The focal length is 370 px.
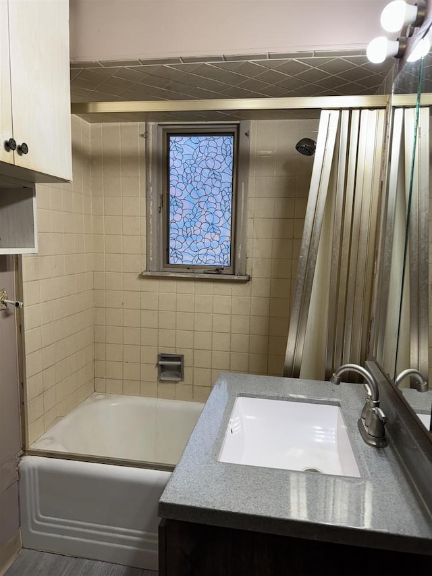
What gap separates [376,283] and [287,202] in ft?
2.91

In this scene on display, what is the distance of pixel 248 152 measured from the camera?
89.7 inches

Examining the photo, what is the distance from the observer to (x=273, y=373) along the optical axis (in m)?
2.38

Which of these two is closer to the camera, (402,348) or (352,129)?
(402,348)

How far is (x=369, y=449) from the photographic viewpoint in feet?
3.37

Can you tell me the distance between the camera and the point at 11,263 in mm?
1712

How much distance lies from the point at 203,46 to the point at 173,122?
0.78m

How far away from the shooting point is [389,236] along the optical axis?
142 centimetres

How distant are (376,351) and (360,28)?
1287 millimetres

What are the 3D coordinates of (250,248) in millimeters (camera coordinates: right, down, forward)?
(218, -246, 2346)

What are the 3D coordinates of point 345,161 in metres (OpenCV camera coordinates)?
(0.55, -0.53, 1.58)

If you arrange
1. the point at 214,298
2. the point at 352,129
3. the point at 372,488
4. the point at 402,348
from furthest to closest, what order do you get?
the point at 214,298 → the point at 352,129 → the point at 402,348 → the point at 372,488

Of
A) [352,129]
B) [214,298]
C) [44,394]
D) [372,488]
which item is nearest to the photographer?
[372,488]

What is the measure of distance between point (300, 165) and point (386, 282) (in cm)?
110

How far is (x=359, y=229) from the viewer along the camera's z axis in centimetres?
159

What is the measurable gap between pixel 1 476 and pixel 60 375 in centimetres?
60

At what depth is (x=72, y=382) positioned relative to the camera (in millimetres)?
2297

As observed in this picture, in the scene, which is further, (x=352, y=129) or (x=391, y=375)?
(x=352, y=129)

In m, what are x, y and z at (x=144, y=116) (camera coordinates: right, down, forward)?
(-0.43, -1.02, 2.22)

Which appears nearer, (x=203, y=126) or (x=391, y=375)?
(x=391, y=375)

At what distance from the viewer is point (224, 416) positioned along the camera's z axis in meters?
1.19

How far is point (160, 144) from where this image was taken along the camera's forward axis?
7.76 feet

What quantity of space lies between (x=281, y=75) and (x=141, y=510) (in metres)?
2.10
